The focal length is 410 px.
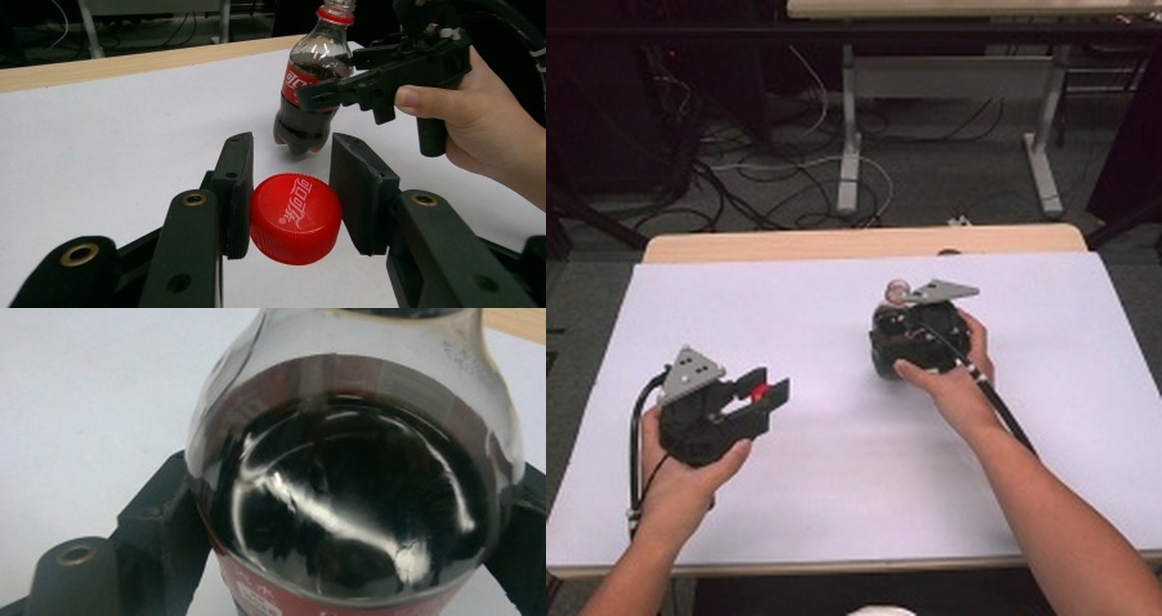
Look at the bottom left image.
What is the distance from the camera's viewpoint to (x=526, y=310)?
30.9 centimetres

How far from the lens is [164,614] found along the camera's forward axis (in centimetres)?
7.8

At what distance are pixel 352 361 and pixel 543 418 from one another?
219mm

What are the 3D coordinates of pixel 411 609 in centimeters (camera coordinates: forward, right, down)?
(6.9, 2.4, 2.6)

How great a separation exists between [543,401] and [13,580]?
301 millimetres

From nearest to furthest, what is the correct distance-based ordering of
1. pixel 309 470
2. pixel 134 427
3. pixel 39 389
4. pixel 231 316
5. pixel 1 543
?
pixel 309 470
pixel 1 543
pixel 134 427
pixel 39 389
pixel 231 316

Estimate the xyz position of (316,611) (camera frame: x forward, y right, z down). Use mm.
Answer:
(70, 8, 26)

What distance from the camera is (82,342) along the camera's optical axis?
0.309 metres

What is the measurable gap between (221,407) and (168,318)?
0.279 metres

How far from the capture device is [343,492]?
0.213 ft

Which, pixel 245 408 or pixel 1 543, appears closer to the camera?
pixel 245 408

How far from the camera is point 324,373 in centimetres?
6.3

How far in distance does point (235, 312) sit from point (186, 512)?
0.270m

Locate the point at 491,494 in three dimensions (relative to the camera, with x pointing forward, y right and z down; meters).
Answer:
(0.069, 0.039, 0.006)

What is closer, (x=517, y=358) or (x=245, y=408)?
(x=245, y=408)

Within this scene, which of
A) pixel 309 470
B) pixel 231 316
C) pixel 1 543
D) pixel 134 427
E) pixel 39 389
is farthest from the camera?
pixel 231 316

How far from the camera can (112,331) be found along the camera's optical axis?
0.315 meters

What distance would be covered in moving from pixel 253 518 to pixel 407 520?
2.5 cm

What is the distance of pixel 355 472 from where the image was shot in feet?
0.212

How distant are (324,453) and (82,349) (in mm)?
291

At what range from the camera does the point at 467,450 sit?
0.213 feet

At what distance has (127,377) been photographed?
0.920 ft

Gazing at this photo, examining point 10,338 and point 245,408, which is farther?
point 10,338
